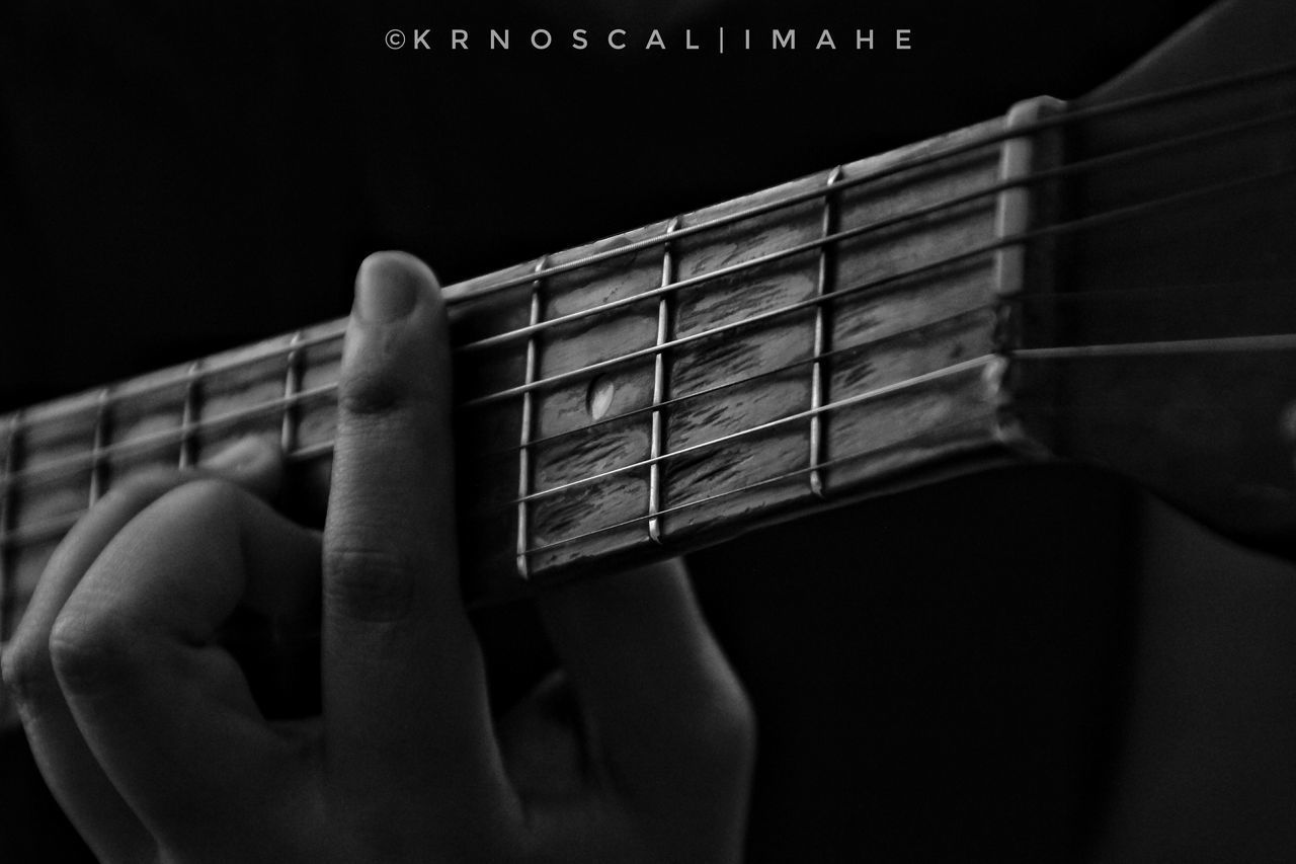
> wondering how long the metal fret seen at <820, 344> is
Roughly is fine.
My estimate is 0.05 meters.
